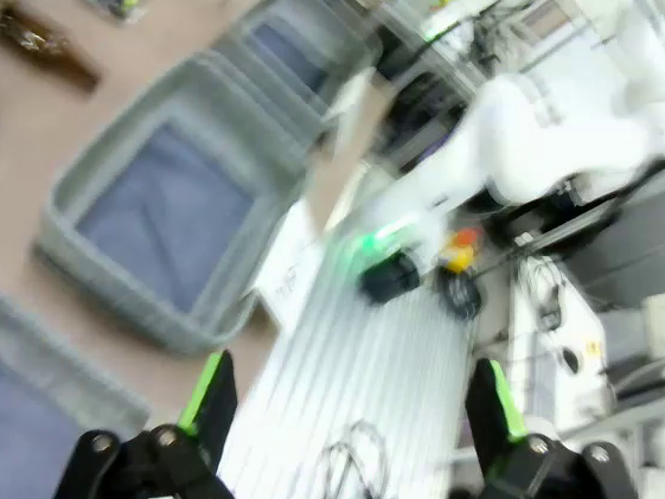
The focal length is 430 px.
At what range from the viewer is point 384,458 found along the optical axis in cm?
70.6

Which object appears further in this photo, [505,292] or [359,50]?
[505,292]

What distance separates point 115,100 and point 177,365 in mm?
357

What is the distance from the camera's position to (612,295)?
2.47 meters

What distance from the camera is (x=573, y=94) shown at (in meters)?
1.46

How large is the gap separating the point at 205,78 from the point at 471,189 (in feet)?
1.67

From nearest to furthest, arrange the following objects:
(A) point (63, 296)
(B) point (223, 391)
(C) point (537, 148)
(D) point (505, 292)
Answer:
(B) point (223, 391), (A) point (63, 296), (C) point (537, 148), (D) point (505, 292)

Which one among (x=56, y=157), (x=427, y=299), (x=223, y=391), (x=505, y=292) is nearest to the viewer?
(x=223, y=391)

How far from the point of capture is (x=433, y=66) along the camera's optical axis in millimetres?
1550

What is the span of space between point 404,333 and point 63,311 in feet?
2.15

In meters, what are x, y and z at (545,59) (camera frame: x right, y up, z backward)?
(0.866, 0.774, -1.482)

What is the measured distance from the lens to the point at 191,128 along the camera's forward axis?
1.742 feet

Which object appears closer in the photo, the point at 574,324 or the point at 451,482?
the point at 451,482

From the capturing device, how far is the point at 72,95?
1.527 feet

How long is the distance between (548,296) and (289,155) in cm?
87.3

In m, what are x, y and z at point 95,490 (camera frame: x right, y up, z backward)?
(-0.052, -0.053, -0.074)

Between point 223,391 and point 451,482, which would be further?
point 451,482

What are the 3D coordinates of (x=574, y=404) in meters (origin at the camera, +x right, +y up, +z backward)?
(0.637, -0.401, -0.954)

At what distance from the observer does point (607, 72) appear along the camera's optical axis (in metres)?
1.34

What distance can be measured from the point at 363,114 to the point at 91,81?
1.679 feet

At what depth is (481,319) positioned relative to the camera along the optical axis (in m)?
1.02

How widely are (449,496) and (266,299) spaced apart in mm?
638

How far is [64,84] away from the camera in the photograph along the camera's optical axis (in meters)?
0.46
